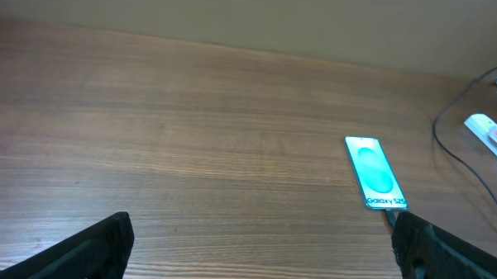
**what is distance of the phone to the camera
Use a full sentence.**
From where the picture was taken, the phone is about 16.8 inches away.

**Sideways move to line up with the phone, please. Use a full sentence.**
I need to move sideways to line up with the phone, and the move is 7.3 inches to the right.

